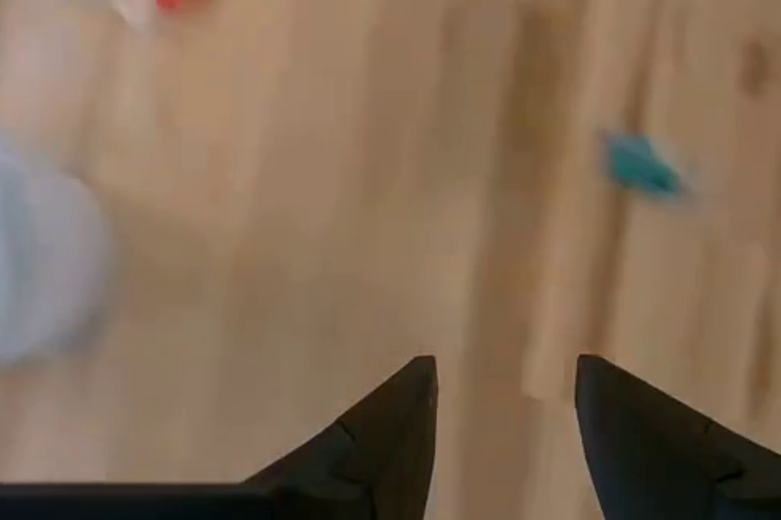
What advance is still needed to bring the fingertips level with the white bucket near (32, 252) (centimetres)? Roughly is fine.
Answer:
10 centimetres
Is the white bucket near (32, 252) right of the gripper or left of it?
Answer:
left
